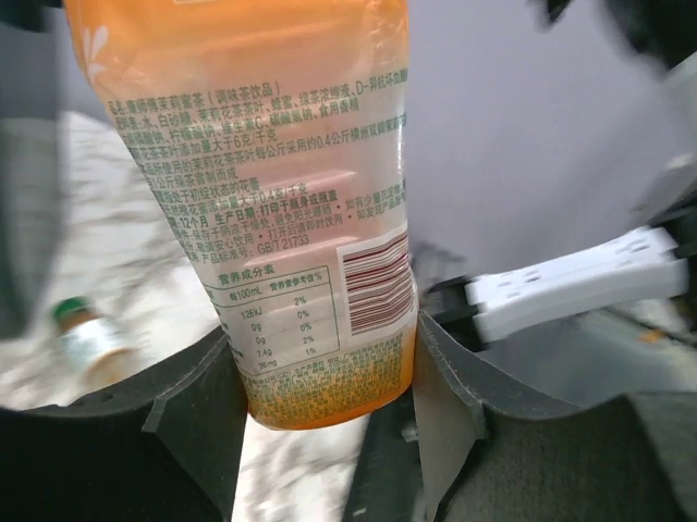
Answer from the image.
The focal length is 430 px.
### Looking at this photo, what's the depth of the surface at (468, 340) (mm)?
463mm

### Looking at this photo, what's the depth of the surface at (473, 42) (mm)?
603mm

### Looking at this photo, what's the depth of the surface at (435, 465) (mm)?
101mm

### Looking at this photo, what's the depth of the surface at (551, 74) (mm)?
603mm

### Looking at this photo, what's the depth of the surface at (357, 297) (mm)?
107mm

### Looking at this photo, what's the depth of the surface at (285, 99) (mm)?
81mm

